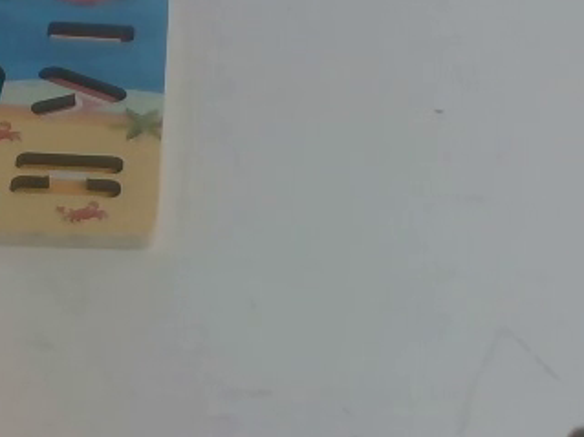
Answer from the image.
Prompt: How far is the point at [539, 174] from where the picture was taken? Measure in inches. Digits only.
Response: 15.7

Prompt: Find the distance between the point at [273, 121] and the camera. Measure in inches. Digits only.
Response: 16.4

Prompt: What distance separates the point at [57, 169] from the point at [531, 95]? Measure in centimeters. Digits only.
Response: 18.7

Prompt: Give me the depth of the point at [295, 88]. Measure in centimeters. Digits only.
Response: 43.6

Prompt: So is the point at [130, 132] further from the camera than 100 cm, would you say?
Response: no

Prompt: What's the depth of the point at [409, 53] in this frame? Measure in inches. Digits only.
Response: 18.2

